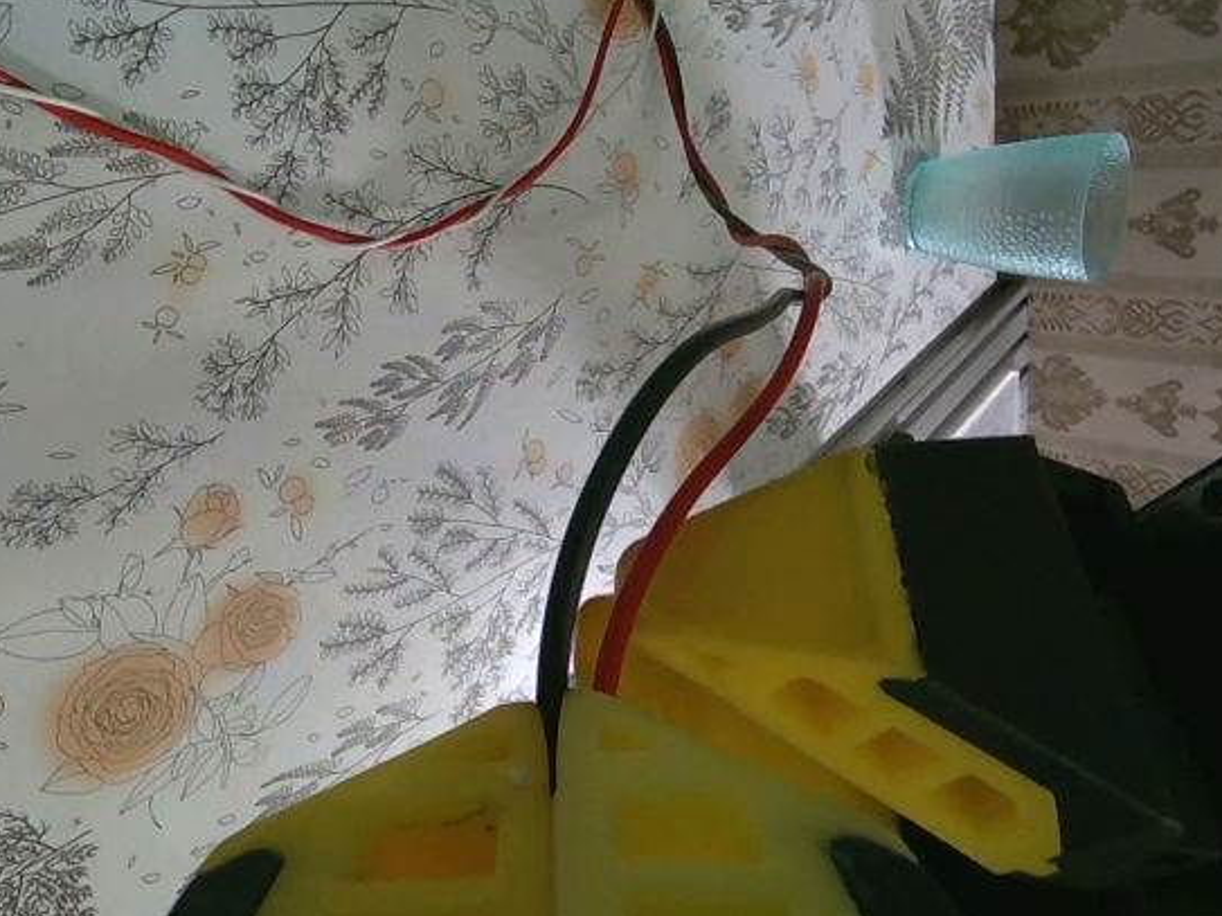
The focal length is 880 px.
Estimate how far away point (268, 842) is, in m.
0.065
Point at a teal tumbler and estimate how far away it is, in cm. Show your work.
Location: (1020, 205)
Opposite edges: (1017, 142), (1017, 275)
Apparent size = 275 - 142 = 133 px
Physical size: about 7.0 cm
Distance from the camera = focal length * physical size / apparent size = 880 * 7.0 / 133 = 46.3 cm
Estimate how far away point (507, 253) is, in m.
0.309
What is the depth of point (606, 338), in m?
0.351
